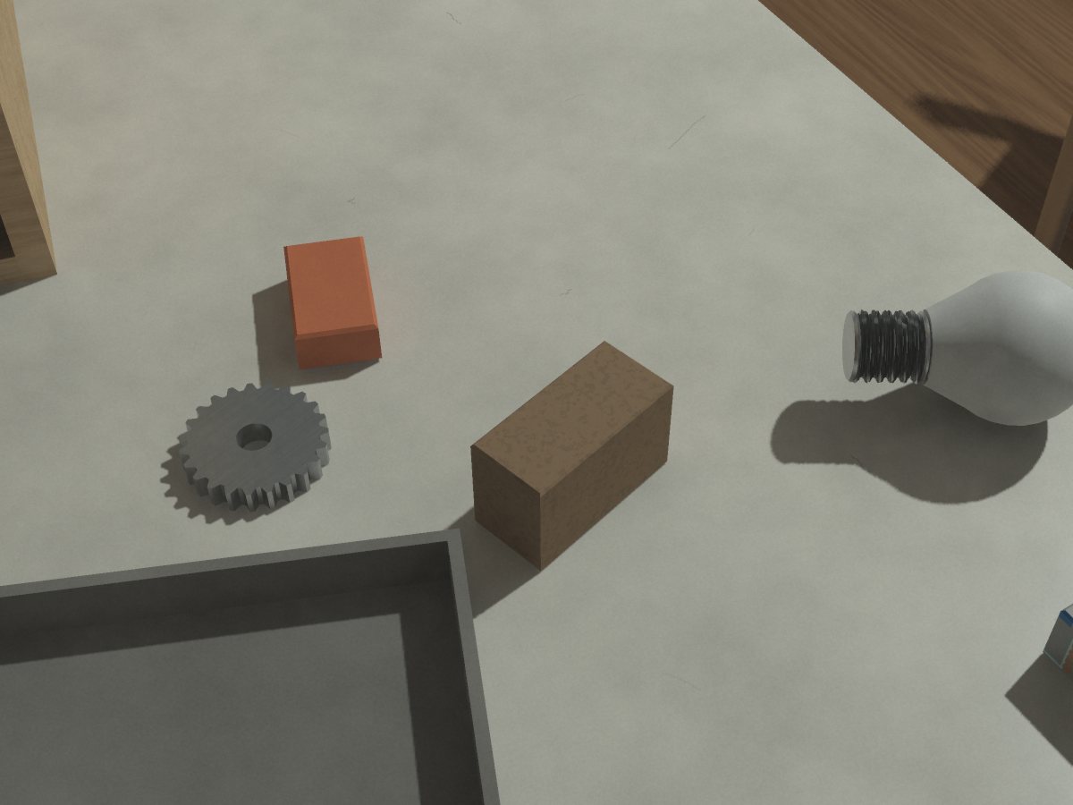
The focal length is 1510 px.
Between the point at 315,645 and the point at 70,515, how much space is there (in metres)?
0.104

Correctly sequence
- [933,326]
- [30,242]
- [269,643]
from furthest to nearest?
[30,242], [933,326], [269,643]

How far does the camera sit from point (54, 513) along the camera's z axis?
51.0 cm

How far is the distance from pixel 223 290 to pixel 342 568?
0.156m

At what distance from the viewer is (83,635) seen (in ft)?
1.555

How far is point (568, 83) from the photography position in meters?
0.669

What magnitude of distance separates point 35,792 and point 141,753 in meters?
0.031

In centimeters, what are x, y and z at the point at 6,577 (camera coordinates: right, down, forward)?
(-17.3, 5.7, 49.3)

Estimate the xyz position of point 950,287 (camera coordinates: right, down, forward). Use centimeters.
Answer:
(15.9, -4.4, 58.1)

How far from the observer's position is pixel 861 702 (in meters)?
0.459

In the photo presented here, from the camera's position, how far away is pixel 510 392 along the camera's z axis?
54.6 centimetres

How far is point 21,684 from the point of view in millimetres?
462

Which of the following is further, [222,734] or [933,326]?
[933,326]

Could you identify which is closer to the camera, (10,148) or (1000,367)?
(1000,367)

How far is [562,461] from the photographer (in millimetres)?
472

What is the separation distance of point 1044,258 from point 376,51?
1.004 ft

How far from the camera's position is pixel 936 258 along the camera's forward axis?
591 millimetres
